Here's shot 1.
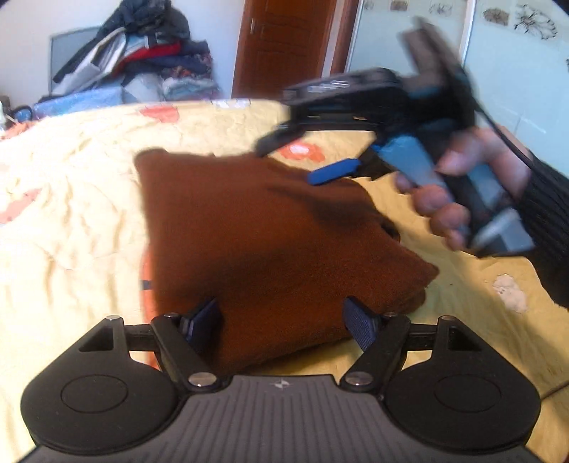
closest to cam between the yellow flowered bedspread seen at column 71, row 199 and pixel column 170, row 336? pixel column 170, row 336
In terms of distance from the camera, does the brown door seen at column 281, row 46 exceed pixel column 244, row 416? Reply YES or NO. YES
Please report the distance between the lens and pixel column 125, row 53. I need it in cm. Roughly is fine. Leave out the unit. 124
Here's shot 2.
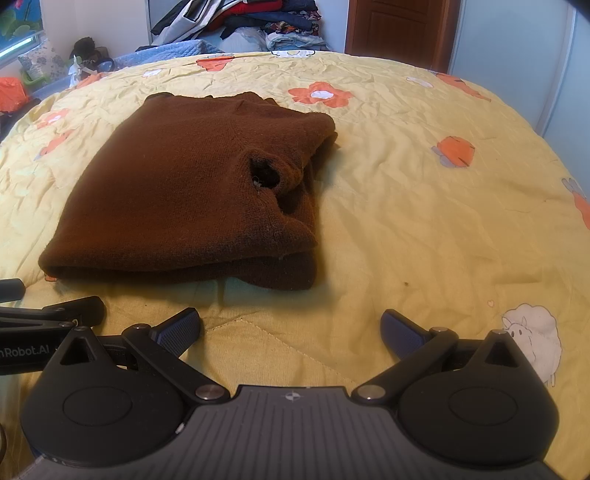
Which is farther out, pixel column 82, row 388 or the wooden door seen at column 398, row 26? wooden door seen at column 398, row 26
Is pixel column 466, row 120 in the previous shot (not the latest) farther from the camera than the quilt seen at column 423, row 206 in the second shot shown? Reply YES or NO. NO
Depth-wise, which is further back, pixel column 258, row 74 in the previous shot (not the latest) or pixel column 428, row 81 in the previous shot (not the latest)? pixel column 258, row 74 in the previous shot (not the latest)
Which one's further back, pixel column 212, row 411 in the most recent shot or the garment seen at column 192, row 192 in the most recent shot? garment seen at column 192, row 192 in the most recent shot
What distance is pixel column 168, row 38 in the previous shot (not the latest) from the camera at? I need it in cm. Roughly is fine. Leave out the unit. 133
